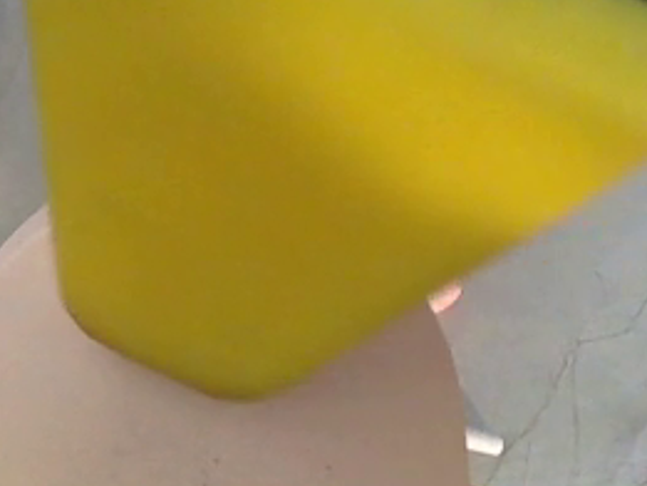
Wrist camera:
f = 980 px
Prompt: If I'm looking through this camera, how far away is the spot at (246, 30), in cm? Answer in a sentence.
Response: From the viewpoint of this photo, the spot at (246, 30) is 4.1 centimetres away.

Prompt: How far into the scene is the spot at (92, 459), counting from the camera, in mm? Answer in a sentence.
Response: Looking through the camera, the spot at (92, 459) is about 67 millimetres away.

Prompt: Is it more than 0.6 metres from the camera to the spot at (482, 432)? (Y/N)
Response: N

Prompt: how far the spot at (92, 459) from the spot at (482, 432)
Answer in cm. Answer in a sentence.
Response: The spot at (482, 432) lies at a distance from the spot at (92, 459) of about 21.6 centimetres.

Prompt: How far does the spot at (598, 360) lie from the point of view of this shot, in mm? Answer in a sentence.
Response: The estimated depth of the spot at (598, 360) from the camera is 287 millimetres.

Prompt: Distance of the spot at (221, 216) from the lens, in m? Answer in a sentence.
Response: The spot at (221, 216) is at a depth of 0.052 metres.

